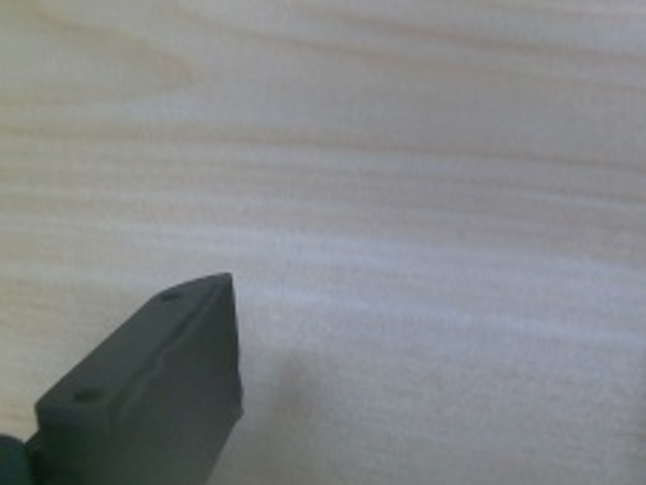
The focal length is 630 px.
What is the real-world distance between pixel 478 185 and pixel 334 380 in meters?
0.049

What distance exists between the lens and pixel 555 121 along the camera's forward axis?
127 mm

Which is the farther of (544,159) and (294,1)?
(294,1)

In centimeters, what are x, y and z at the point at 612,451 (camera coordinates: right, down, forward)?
(5.0, 3.7, 10.1)

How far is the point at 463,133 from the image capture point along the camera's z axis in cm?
13.1

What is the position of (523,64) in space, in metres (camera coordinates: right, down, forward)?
(0.044, -0.039, 0.134)

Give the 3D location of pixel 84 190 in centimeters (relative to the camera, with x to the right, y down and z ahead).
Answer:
(-5.0, -1.1, 14.2)

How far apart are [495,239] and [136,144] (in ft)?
0.264

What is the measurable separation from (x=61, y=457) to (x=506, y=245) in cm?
8.5

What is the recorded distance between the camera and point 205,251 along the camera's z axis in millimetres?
131

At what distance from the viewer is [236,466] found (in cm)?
11.4

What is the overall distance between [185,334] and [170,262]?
0.176 ft

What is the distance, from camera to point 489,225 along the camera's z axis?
0.399 ft

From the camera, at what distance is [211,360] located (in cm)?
8.7

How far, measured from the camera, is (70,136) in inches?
5.86

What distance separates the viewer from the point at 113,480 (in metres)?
0.066

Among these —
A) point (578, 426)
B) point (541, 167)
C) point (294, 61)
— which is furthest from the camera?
point (294, 61)

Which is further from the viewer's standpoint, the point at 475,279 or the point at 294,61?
the point at 294,61

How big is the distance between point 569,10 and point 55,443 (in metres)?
0.131

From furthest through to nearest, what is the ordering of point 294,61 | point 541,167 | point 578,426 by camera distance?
point 294,61 > point 541,167 > point 578,426

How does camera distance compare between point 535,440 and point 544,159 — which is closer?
point 535,440

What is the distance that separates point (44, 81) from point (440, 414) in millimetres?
118

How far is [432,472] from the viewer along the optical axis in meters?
0.106
